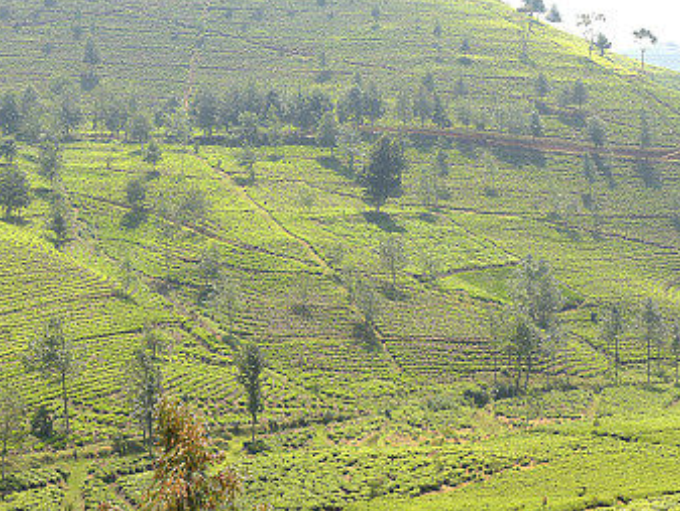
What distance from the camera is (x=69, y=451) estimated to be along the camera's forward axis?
78.2m

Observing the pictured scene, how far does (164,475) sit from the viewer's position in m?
19.5

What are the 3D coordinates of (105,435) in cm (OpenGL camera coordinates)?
(-2472, -1876, -8076)

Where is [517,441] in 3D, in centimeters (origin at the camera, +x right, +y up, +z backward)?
(1896, -1935, -7914)

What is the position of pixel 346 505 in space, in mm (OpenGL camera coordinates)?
(644, -20331, -62451)

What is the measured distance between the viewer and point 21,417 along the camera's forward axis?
72804 mm

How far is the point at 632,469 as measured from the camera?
6448 cm

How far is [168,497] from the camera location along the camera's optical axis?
63.6 ft

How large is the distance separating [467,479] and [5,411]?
43182 mm

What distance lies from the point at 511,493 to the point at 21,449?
48.4 m

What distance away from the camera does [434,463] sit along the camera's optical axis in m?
70.8

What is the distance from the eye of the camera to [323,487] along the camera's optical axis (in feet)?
219

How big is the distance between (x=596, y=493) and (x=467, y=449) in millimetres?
20853

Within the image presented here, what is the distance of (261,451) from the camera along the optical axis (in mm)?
80064

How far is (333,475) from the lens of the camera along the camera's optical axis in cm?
7035
